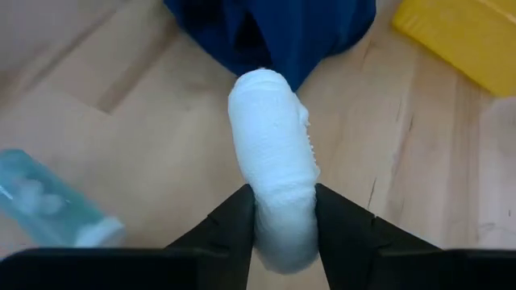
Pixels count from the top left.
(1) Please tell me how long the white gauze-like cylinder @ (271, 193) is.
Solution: 81 mm
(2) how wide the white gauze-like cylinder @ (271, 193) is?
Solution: 29 mm
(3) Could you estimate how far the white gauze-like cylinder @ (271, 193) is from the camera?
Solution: 96 mm
